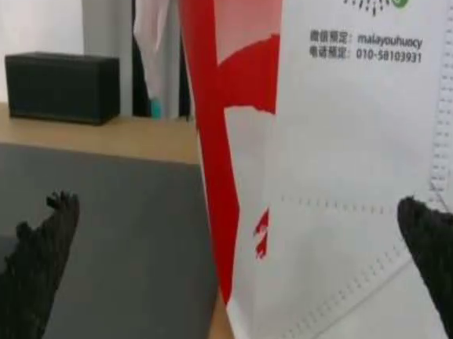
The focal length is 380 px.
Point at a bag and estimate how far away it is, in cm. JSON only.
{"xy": [376, 65], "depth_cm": 19.8}
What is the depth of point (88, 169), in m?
0.571
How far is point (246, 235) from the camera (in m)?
0.236
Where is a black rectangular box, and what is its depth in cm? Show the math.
Location: (62, 87)
Opposite edges: (7, 83), (119, 92)
Size in pixels = sqrt((119 - 7)**2 + (92 - 83)**2) = 112 px
Physical size ~ 22.5 cm
Distance = focal length * physical size / size in pixels = 380 * 22.5 / 112 = 76.3 cm
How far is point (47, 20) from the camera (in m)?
0.869
